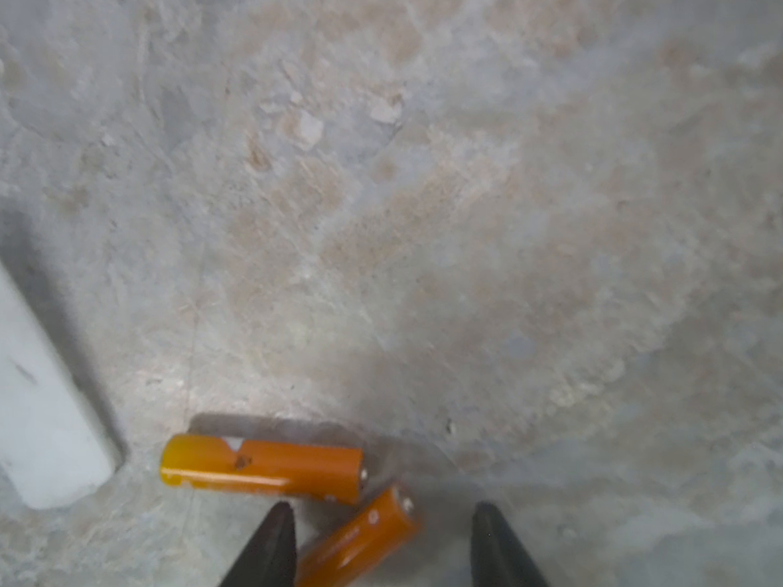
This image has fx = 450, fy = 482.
What size is the orange battery at (215, 463) along its longest edge (mm)? Digits only. -> 45
From where this photo was taken, how far away is the orange battery at (215, 463) (mm)? Digits only. -> 95
